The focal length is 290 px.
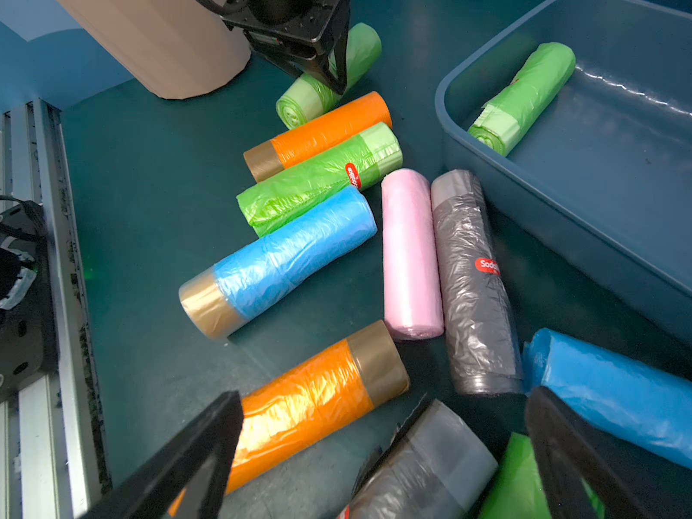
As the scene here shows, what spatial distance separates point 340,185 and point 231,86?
0.276 meters

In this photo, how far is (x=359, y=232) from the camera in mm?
244

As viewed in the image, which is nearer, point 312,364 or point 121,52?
point 312,364

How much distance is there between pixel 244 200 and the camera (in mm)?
256

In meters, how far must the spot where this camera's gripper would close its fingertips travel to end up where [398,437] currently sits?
0.097

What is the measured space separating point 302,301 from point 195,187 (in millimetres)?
190

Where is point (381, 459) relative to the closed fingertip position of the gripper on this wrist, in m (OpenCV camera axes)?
(0.008, 0.060, 0.075)

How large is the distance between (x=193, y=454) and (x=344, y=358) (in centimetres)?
11.8

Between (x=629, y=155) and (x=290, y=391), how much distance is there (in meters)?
0.362

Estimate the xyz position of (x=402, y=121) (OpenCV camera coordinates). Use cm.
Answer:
(6.8, -15.2, 33.4)

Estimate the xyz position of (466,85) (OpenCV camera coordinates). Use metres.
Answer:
(0.113, -0.150, 0.256)

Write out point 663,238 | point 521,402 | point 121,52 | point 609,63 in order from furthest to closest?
1. point 121,52
2. point 609,63
3. point 663,238
4. point 521,402

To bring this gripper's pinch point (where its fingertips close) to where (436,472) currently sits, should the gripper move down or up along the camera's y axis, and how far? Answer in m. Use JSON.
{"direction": "down", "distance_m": 0.056}

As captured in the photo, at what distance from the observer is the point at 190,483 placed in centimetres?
8.1

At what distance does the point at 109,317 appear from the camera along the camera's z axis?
0.928ft

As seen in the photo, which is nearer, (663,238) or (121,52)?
(663,238)

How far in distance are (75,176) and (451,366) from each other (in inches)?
18.44

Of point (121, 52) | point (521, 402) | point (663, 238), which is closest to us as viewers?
point (521, 402)

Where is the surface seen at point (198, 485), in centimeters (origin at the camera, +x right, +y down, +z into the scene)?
(-3.8, 5.5, 8.2)

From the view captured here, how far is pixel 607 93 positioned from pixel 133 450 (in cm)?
53.9

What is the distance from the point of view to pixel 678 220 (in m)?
0.225

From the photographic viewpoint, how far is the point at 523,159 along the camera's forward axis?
0.906ft

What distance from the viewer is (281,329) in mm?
248

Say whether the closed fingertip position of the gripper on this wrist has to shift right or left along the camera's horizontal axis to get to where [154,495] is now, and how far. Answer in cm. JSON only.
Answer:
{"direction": "left", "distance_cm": 5.1}

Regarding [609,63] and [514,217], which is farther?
[609,63]

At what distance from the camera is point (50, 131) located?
1.401 feet

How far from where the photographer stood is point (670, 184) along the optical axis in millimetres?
239
